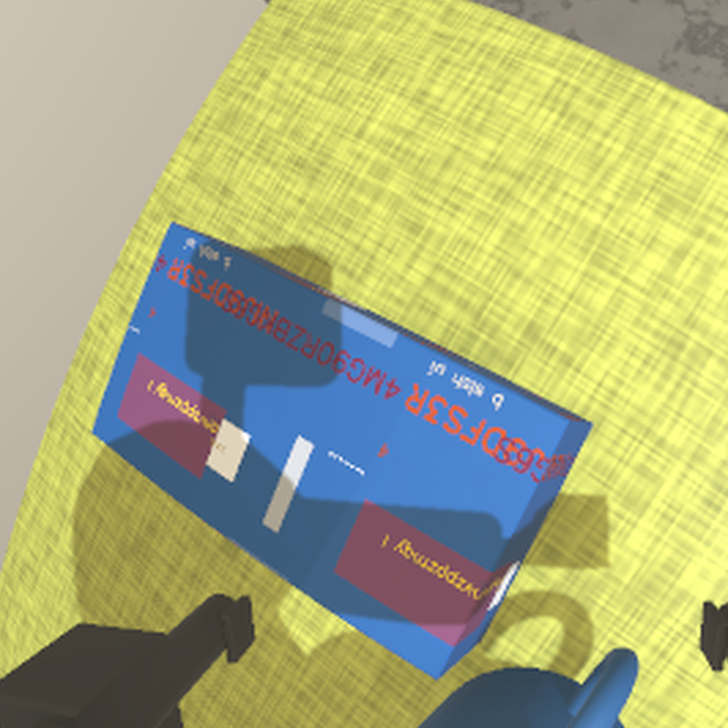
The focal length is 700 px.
**The box at (335, 444) is how far from the camera in meters?**
Around 0.229 m.

**What's the as-the-crow-flies distance from the box at (335, 444) to the surface at (214, 195) in meters?**
The distance is about 0.161 m.

**checking depth order, the surface at (521, 64) or the surface at (474, 455) nearer the camera?**
The surface at (474, 455) sits closer.

**Determine whether the surface at (469, 72) is positioned at a distance of less than 0.2 m from the camera. True or false?**
False.

**Which one is closer up, the surface at (214, 195) or the surface at (521, 168)?**
The surface at (521, 168) is closest.

**What distance separates the surface at (688, 67) from the camera in meters?**
Looks like 0.964 m.

**Calculate the distance from the surface at (474, 455) to the surface at (688, 67). (in meters)**
Roughly 1.025 m.

